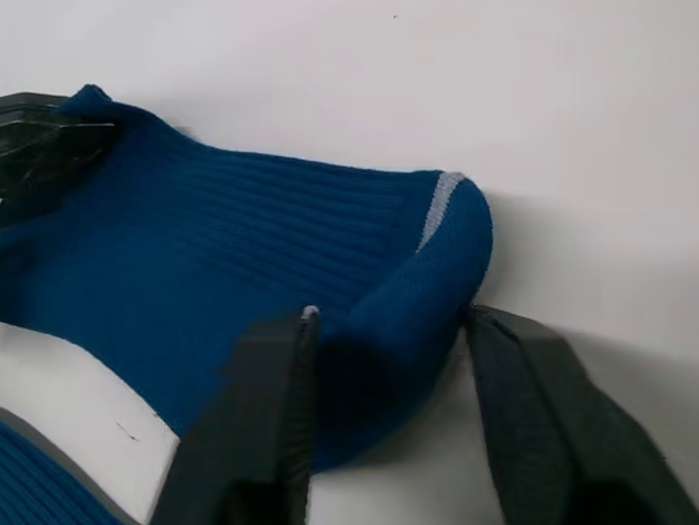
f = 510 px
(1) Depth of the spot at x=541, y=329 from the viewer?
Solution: Approximately 8.4 cm
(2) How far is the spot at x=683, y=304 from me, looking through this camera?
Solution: Approximately 9.6 cm
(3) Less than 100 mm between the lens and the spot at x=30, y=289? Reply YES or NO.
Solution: NO
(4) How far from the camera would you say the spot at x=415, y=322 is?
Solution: Approximately 9.7 cm
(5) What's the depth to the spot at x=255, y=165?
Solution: Approximately 15.2 cm
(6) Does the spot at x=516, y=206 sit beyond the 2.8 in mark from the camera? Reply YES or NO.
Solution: YES
